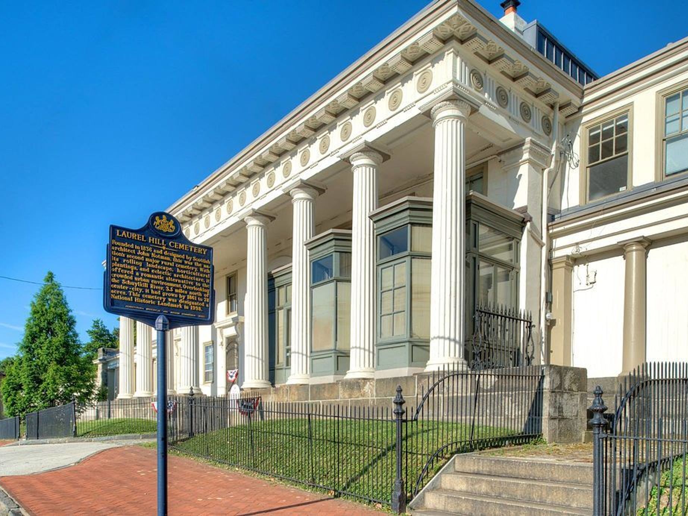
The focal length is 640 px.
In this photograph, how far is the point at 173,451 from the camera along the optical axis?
14112mm

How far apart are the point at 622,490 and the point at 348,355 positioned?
10903 millimetres

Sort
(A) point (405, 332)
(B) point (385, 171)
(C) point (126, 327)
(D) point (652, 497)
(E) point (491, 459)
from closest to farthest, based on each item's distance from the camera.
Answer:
(D) point (652, 497) → (E) point (491, 459) → (A) point (405, 332) → (B) point (385, 171) → (C) point (126, 327)

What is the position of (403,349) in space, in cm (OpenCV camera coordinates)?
(130, 200, 1394)

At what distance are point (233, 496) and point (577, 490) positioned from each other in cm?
481

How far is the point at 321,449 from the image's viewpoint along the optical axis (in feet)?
32.9

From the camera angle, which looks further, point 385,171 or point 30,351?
point 30,351

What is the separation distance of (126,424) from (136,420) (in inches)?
61.0

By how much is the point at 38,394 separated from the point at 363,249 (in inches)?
1000

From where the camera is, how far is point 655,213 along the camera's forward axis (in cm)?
1374

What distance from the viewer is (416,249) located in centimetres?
1425

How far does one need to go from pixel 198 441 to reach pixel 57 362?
2335cm

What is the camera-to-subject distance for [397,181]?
18.7 meters

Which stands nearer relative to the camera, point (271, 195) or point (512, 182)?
point (512, 182)

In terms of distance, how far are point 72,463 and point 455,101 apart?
11.0 meters

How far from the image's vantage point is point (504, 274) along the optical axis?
1477 centimetres

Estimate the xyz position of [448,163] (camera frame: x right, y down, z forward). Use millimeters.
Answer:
(2209, -2014, 13449)

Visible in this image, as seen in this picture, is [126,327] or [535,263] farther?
[126,327]

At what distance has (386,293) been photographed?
14.8 metres

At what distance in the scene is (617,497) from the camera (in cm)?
596

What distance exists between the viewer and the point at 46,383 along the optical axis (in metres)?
33.1

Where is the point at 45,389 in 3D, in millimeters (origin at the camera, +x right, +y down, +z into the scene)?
(-15555, 6866, 33295)

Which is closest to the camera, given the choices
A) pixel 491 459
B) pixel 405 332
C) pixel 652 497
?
pixel 652 497
